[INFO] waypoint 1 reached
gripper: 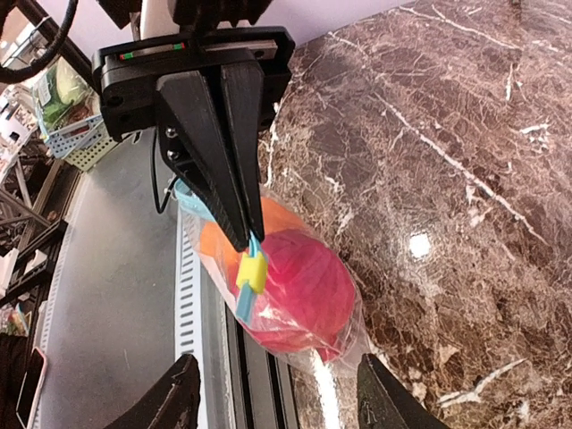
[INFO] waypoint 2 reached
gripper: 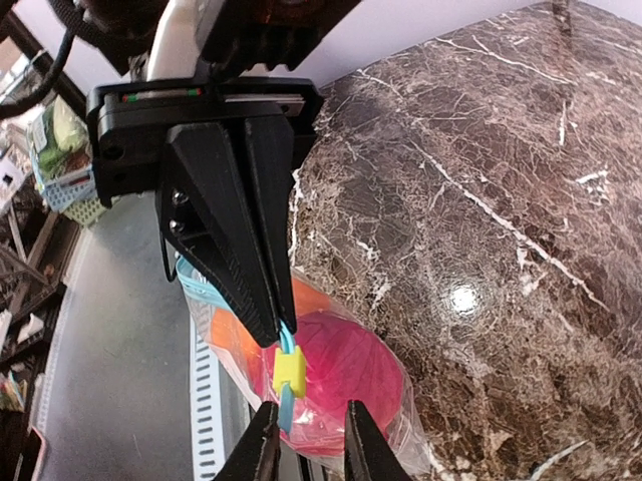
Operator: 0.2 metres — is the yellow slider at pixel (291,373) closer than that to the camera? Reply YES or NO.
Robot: YES
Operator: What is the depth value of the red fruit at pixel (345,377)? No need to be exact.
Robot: The depth of the red fruit at pixel (345,377) is 0.14 metres.
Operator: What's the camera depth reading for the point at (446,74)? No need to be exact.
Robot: The depth of the point at (446,74) is 0.44 metres.
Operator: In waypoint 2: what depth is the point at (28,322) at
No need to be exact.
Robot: From the lens, the point at (28,322) is about 0.58 metres away.
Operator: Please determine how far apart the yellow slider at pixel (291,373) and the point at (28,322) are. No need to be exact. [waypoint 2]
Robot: The distance from the yellow slider at pixel (291,373) to the point at (28,322) is 0.81 metres.
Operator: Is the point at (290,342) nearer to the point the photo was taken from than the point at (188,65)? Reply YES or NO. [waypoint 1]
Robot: NO
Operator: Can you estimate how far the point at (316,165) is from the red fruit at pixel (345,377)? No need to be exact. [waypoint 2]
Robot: The direct distance between the red fruit at pixel (345,377) and the point at (316,165) works out to 0.34 metres.
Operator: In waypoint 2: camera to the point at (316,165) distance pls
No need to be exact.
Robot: From where the picture was taken, the point at (316,165) is about 0.44 metres away.
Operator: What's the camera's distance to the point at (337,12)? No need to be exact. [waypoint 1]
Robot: Seen from the camera, the point at (337,12) lies at a depth of 0.51 metres.
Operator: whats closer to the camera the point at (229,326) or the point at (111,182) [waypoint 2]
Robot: Of the point at (229,326) and the point at (111,182), the shallower in depth is the point at (111,182).
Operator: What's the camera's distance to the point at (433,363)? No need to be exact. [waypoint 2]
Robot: The camera sees the point at (433,363) at a depth of 0.23 metres.
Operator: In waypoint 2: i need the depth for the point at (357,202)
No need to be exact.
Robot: The point at (357,202) lies at roughly 0.36 metres from the camera.
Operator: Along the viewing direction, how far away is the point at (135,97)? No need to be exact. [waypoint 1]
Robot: From where the picture was taken, the point at (135,97) is about 0.12 metres away.
